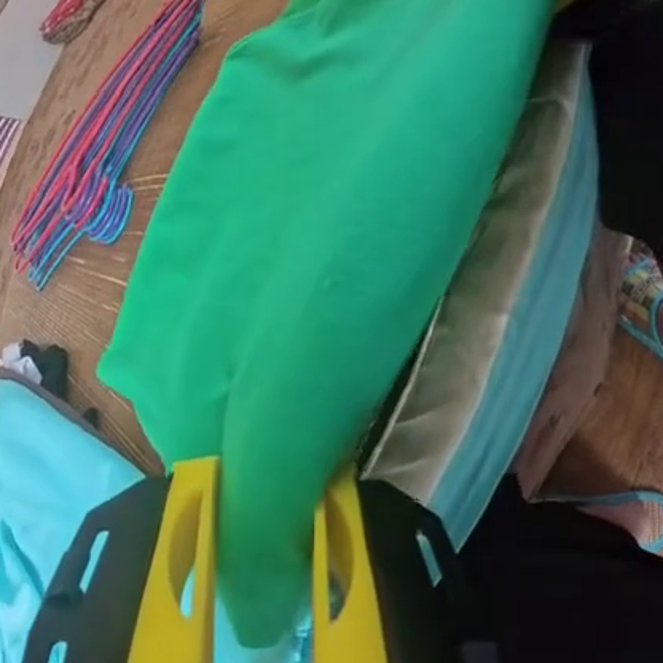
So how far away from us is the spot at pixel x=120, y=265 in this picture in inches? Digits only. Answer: 17.7
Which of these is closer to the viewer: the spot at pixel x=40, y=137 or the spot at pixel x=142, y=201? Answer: spot at pixel x=142, y=201
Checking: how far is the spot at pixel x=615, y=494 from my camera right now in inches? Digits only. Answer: 22.3
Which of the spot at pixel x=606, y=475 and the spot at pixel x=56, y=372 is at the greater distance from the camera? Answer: spot at pixel x=606, y=475
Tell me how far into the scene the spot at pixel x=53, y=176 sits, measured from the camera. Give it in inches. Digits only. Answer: 23.2
